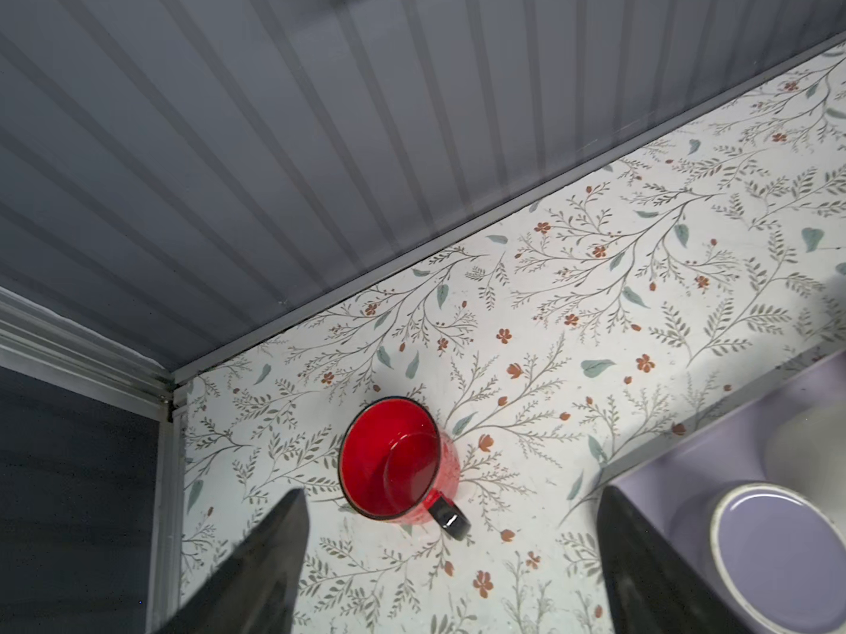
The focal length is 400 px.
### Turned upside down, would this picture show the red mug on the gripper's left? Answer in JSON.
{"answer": "no"}

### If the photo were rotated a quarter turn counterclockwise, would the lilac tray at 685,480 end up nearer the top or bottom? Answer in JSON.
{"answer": "top"}

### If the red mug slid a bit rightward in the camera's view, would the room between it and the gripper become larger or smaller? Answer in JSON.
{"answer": "smaller"}

